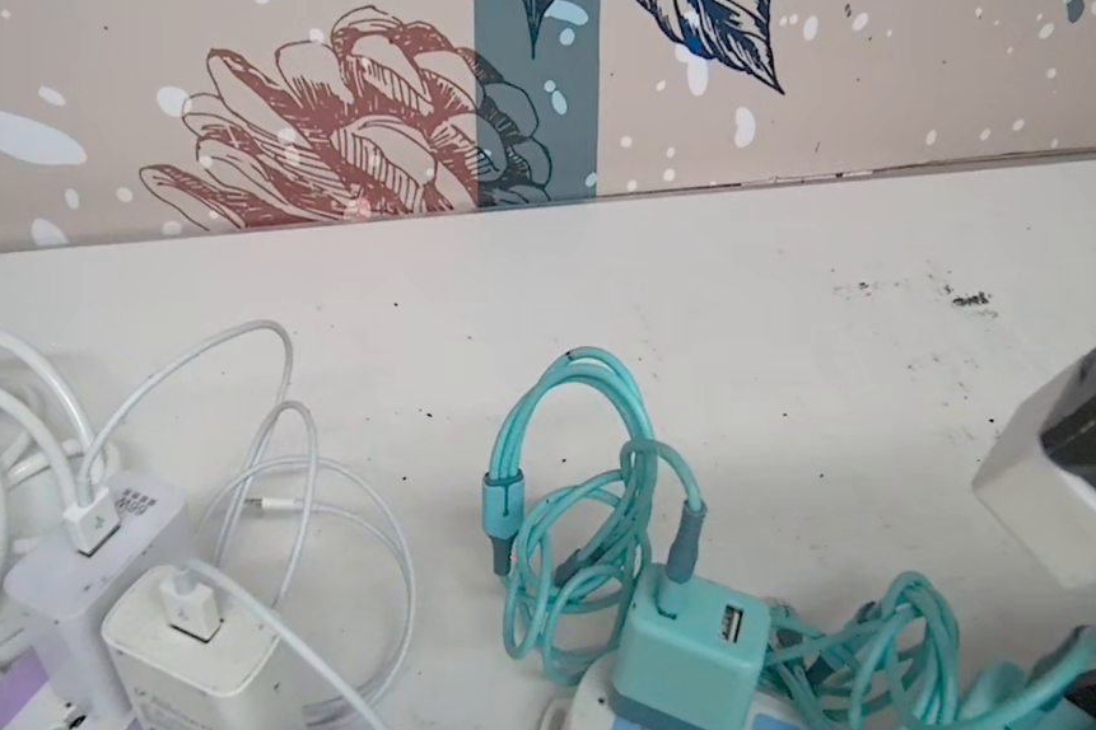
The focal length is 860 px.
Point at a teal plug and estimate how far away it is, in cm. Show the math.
Location: (691, 646)
Edge pixels: (620, 641), (758, 681)
Size in the image = sqrt((758 - 620)**2 + (681 - 641)**2) = 144 px
True size ~ 4.0 cm
Distance = focal length * true size / size in the image = 860 * 4.0 / 144 = 23.9 cm
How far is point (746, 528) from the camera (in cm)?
37.7
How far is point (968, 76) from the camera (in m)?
0.654
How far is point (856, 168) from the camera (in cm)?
67.4
